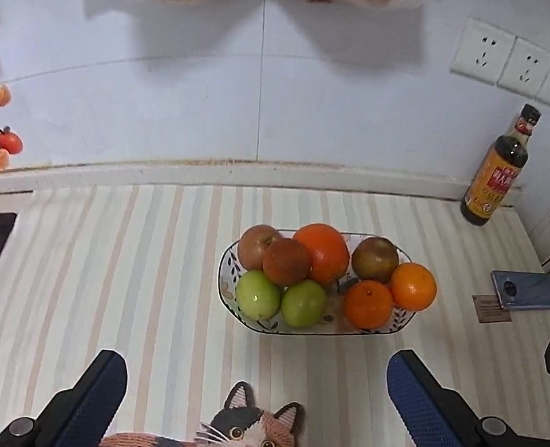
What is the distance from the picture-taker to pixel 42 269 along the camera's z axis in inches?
17.55

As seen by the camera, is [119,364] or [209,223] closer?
[119,364]

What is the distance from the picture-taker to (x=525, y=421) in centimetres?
34.7

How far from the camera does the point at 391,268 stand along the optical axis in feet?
1.413

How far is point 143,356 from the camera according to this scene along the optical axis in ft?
1.266

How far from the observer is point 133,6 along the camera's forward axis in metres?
0.344

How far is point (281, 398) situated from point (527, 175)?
24.45 inches

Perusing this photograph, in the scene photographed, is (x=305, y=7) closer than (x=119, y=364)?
No

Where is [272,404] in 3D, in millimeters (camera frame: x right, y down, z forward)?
(-1, 207, 364)

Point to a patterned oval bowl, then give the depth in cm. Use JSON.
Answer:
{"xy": [400, 323], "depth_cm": 41.6}

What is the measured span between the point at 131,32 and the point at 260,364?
44.6 centimetres

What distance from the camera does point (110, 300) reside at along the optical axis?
42.9 centimetres

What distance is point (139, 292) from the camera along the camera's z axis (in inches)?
17.37

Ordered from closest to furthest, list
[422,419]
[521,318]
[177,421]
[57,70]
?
[422,419] < [177,421] < [57,70] < [521,318]

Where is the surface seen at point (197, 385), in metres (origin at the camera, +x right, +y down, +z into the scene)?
(-0.089, 0.189, 0.371)

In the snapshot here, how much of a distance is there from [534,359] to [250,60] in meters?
0.607

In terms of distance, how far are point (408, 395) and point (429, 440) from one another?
19 millimetres

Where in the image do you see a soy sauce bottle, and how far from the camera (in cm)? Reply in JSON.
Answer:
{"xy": [495, 174], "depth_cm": 49.1}

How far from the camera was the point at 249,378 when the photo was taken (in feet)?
1.254
